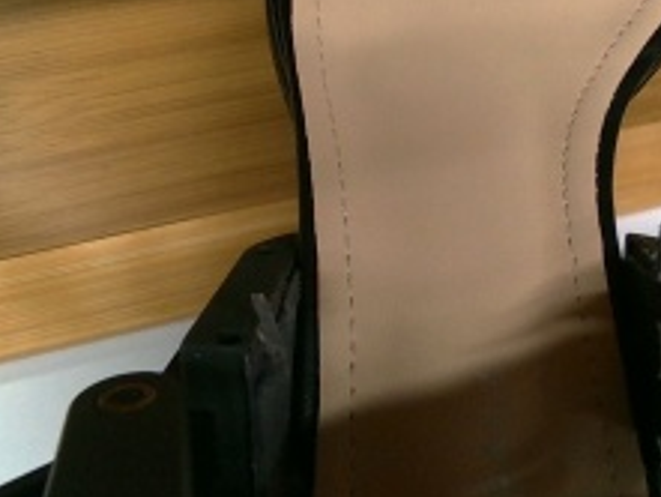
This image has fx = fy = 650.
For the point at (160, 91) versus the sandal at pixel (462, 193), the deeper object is the point at (160, 91).
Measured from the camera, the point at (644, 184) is 14.8 cm away.
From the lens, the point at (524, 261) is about 8.8 cm away.
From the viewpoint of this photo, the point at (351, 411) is 8.6 cm away.
